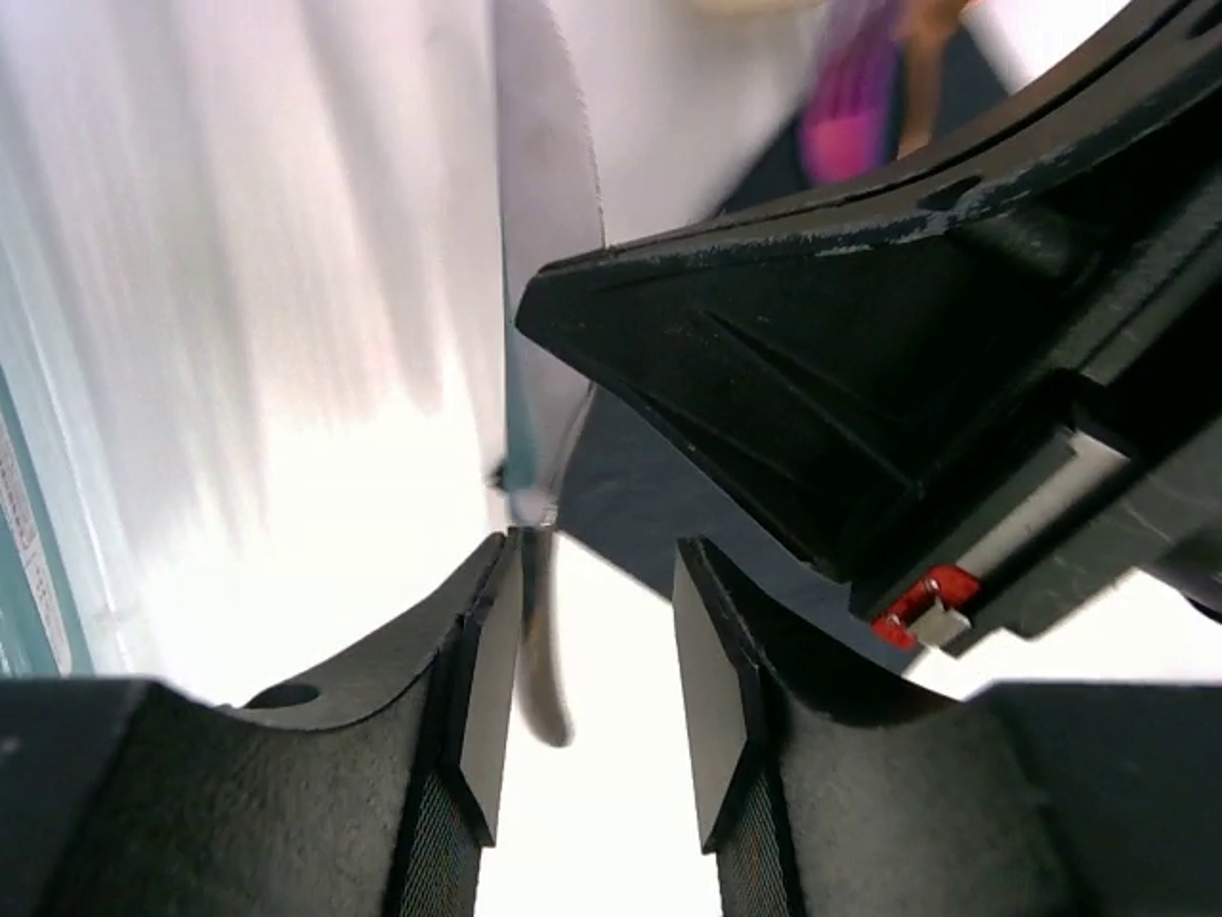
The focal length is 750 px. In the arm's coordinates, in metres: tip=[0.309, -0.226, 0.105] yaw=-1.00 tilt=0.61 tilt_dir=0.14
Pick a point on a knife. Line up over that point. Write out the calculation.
Knife: at (545, 144)
Where the gripper would land: (518, 436)
Offset right in the image ≈ 0.010 m
Offset up in the image ≈ 0.082 m
Image right, in the arm's axes = (cos(yaw), sin(yaw)) = (cos(-1.00), sin(-1.00)) = (0.540, -0.841)
Image up, in the arm's axes = (-sin(yaw), cos(yaw)) = (0.841, 0.540)
Move = offset right · image right + offset up · image up = 0.010 · (0.540, -0.841) + 0.082 · (0.841, 0.540) = (0.074, 0.036) m
Goal = tip + move = (0.309, -0.226) + (0.074, 0.036) = (0.383, -0.190) m
Distance to move = √(0.074² + 0.036²) = 0.082 m
Lined up before moving (within 0.02 m)? 0.082 ≥ 0.02, so no
